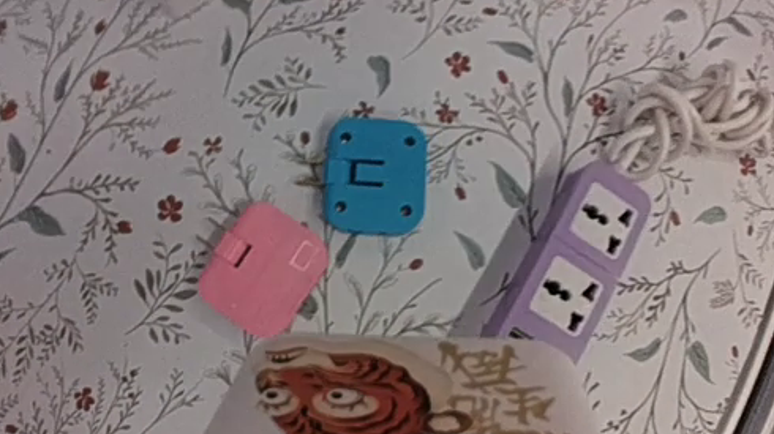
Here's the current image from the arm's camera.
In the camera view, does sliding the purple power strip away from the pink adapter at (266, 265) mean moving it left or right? right
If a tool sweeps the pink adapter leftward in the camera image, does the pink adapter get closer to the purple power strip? no
